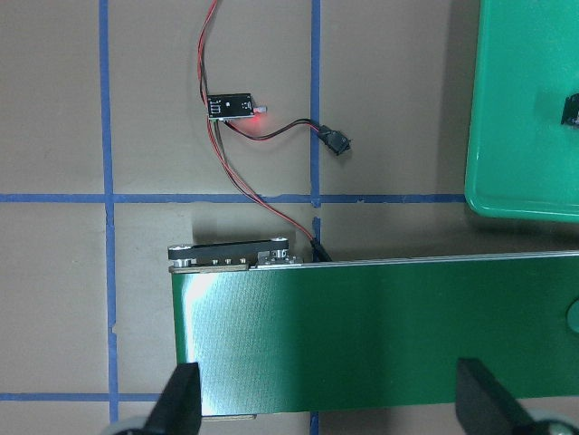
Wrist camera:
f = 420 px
viewer distance to the surface at (185, 49)	480 mm
viewer distance to the surface at (286, 238)	495 mm
viewer distance to the surface at (178, 217)	492 mm
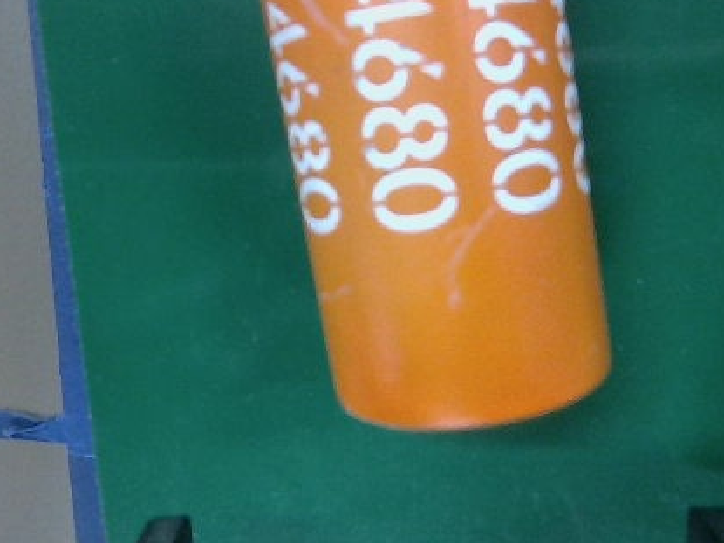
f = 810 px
viewer distance to the surface at (457, 208)	110 mm
viewer distance to the surface at (388, 41)	106 mm
viewer distance to the surface at (665, 213)	143 mm
